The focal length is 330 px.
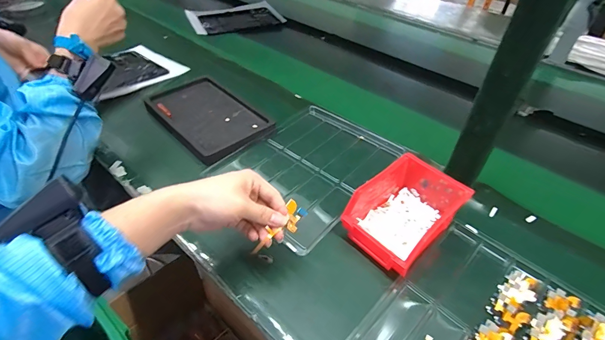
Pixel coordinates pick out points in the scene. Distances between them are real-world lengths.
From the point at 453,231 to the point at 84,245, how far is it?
1.471 ft

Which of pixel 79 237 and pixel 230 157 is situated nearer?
pixel 79 237

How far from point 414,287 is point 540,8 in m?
0.345

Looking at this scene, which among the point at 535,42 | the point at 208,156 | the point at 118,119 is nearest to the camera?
the point at 535,42

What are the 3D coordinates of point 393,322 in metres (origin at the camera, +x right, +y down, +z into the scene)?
(0.104, 0.174, 0.381)

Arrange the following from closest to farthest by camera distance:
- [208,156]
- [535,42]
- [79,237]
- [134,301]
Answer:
[79,237] → [535,42] → [208,156] → [134,301]

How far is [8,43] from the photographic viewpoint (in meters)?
0.697

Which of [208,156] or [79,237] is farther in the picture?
[208,156]

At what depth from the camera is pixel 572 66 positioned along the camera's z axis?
95.8 centimetres

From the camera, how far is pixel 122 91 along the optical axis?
725mm

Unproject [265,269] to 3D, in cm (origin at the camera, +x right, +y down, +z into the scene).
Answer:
(-4.8, 12.7, 42.6)

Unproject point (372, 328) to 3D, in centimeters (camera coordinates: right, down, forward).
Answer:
(7.8, 17.7, 37.4)

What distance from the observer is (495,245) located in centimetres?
46.2

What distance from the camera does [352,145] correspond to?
604 millimetres

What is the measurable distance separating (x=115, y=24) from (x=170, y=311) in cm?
74.4

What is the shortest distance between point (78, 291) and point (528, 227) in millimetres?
565

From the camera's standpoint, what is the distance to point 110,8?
1.899ft

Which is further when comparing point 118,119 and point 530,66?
point 118,119

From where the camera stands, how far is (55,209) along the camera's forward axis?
312 millimetres

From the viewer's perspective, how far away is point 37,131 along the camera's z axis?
49.6cm

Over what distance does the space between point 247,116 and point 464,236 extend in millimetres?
438

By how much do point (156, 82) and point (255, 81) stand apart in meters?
0.227

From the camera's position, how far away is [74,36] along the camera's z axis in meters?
0.523
